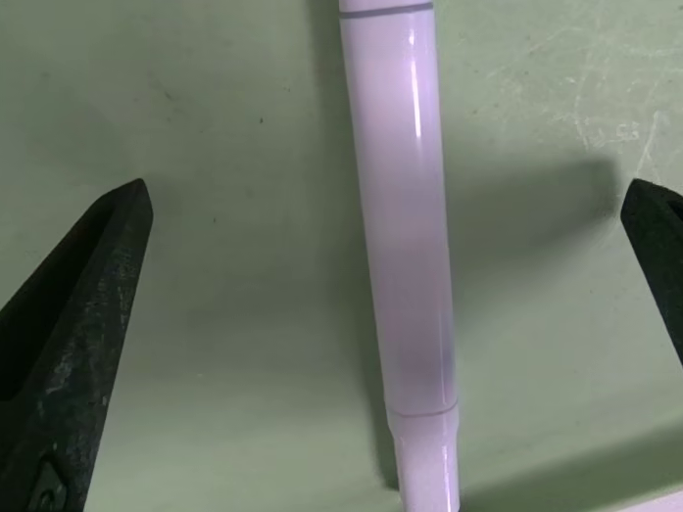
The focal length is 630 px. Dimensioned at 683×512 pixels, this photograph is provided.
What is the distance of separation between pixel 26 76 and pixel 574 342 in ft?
0.412

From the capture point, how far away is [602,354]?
0.473ft

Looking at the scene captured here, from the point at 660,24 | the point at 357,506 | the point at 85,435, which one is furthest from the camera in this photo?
the point at 357,506

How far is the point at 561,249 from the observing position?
0.437ft

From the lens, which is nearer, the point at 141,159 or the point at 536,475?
the point at 141,159

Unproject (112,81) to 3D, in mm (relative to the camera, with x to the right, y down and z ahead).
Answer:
(-43, -33, 116)

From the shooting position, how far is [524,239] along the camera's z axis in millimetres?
132

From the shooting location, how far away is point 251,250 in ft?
0.431

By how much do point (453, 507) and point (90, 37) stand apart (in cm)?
12.3

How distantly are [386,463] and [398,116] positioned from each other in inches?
3.42

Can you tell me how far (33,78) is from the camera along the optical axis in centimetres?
11.6

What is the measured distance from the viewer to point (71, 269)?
0.094 meters

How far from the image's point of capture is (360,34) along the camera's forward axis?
10.4 centimetres

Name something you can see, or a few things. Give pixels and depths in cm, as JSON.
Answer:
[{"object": "marker", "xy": [399, 196], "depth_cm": 11.4}]

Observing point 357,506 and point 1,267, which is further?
point 357,506

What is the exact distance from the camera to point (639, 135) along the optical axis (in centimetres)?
12.4

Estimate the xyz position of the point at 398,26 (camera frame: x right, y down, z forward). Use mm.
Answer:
(9, -38, 103)

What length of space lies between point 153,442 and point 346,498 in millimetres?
49
